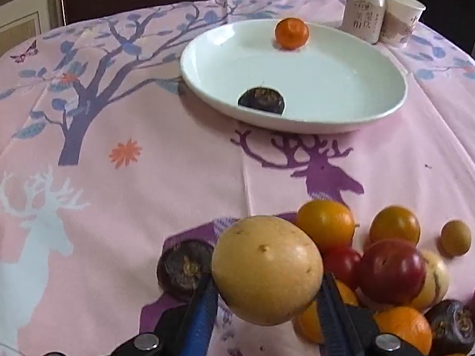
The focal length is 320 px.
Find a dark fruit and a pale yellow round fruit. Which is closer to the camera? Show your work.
Dark fruit: at (261, 100), depth ≈ 28.1 cm
Pale yellow round fruit: at (266, 270), depth ≈ 9.8 cm
Comparison: 9.8 < 28.1
Closer to the camera: pale yellow round fruit
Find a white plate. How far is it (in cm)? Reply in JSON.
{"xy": [339, 84], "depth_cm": 36.0}
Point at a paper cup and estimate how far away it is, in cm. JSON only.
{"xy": [401, 19], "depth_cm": 42.2}
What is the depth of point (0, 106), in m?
0.309
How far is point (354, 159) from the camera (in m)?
0.283
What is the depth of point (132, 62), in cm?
37.0
